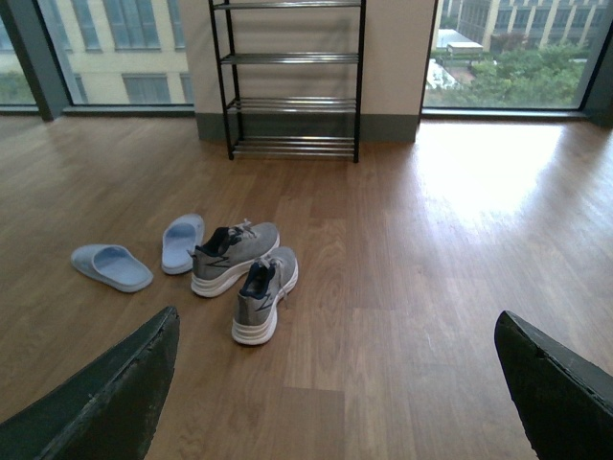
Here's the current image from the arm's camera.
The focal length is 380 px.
> Find the difference in distance from the camera, the spot at (497, 57) versus the spot at (566, 161). Measure in feet. Tell me briefly.
1.2 feet farther.
> Find the difference in distance from the camera, the spot at (215, 25) versus the spot at (396, 274). Measure in feet. Tell me briefly.
1.7 feet farther.
> Find the difference in distance from the camera, the spot at (540, 81) versus the spot at (232, 313). Measure in feet. Tell me briefly.
3.5 feet farther.
> If you measured straight from the spot at (236, 67) to the spot at (232, 313) with a ruler, what would you get, in feet? Tell me briefly.
~3.7 feet
> Guess how far the spot at (236, 67) is from the lens. Measure in feet. Answer in a sentence.
The camera is 5.0 feet from the spot at (236, 67).
